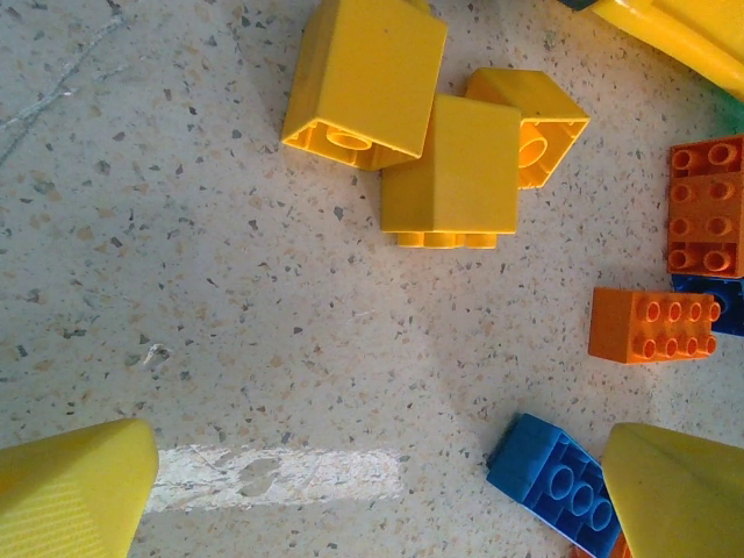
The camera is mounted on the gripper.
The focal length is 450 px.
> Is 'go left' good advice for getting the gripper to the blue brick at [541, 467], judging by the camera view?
no
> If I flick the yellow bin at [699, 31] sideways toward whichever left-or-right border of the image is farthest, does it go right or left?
left
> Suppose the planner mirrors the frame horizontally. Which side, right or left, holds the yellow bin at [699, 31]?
left
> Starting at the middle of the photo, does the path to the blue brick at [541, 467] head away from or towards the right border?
towards
